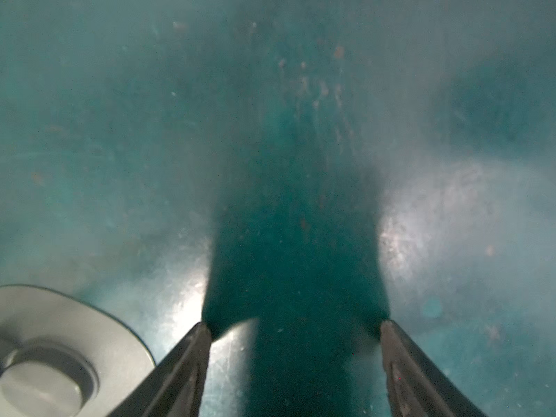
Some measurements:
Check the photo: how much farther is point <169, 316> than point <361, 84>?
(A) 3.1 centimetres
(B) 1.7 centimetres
(A)
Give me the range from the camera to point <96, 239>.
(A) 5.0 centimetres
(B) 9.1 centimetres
(B)
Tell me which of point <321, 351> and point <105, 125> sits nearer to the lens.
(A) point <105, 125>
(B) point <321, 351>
(A)
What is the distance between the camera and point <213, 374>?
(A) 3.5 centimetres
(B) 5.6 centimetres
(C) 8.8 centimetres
(C)
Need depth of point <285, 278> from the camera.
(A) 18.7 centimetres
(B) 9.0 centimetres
(B)
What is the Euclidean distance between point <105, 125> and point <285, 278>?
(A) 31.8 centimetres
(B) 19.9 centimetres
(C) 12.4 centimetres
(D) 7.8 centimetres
(D)
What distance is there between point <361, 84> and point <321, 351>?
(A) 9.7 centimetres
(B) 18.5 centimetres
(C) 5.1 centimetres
(A)
